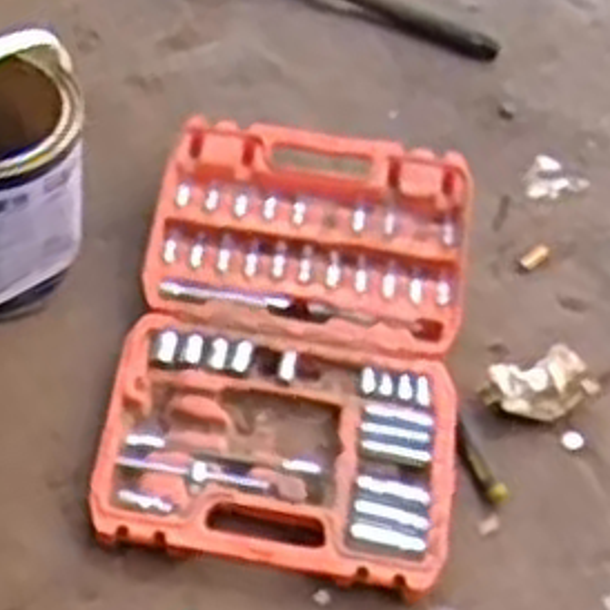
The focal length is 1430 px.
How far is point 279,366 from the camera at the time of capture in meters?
1.07

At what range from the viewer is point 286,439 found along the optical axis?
1.04 m

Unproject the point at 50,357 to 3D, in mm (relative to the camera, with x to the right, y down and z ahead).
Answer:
(-196, 40, 1089)

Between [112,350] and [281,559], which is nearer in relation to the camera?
[281,559]

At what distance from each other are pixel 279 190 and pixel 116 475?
29.0 centimetres

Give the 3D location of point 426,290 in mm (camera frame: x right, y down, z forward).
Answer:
(94, -11, 1122)

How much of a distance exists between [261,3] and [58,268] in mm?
421

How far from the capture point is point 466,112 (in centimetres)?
131.7

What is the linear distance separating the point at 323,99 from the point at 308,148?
144mm

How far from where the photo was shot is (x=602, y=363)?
1.16 metres

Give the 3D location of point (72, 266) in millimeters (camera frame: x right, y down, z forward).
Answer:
(-187, -31, 1138)

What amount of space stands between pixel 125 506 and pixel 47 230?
8.34 inches

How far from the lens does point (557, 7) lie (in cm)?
144.1

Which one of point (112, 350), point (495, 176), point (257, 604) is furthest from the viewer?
point (495, 176)

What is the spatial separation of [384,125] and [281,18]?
0.16 metres

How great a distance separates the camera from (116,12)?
52.85 inches

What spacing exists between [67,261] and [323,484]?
0.888ft

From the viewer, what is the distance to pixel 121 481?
3.269ft

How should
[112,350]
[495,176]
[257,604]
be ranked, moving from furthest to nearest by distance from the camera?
1. [495,176]
2. [112,350]
3. [257,604]

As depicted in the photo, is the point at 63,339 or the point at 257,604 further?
the point at 63,339

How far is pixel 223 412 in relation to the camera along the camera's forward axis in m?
1.04

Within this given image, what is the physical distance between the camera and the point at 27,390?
1064 mm

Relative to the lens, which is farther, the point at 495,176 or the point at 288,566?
the point at 495,176
